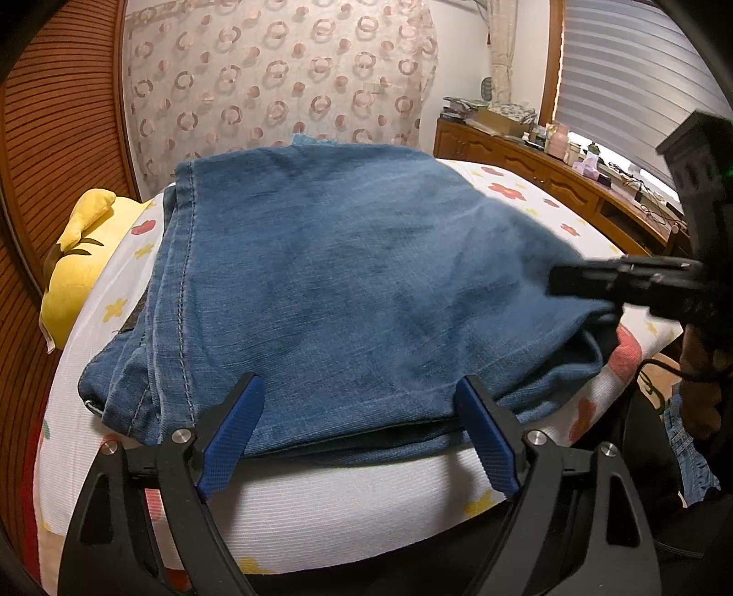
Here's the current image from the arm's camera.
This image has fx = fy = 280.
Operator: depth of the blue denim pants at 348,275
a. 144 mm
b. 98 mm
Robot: a.
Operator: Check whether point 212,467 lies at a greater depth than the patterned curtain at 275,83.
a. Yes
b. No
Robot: b.
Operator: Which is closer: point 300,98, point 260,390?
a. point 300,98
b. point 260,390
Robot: b.
